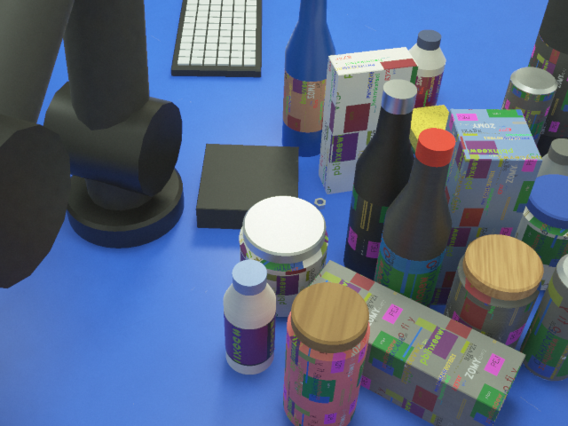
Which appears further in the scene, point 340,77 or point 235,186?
point 235,186

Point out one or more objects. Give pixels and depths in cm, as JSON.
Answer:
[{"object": "jar", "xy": [496, 287], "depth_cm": 61.9}, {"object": "bottle", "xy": [249, 319], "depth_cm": 63.4}]

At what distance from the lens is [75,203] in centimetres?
80.4

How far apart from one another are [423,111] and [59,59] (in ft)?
1.759

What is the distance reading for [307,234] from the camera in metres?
0.695

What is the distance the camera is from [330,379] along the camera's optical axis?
58.2 centimetres

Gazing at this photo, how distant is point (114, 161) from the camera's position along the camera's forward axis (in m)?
0.727

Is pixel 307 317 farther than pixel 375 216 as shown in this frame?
No

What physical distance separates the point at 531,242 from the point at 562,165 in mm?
100

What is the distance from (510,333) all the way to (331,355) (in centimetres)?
19.3

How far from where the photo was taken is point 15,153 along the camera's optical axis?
16.36 inches

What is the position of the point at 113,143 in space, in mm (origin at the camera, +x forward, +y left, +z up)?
(722, 170, 70)

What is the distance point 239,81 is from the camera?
1042 mm

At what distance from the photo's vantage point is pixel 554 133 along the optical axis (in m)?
0.903

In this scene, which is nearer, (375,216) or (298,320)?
(298,320)

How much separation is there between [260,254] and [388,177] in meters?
0.140

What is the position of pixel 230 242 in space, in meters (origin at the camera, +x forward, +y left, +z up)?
(0.817, 0.061, -0.034)

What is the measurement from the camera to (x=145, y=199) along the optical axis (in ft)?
2.640
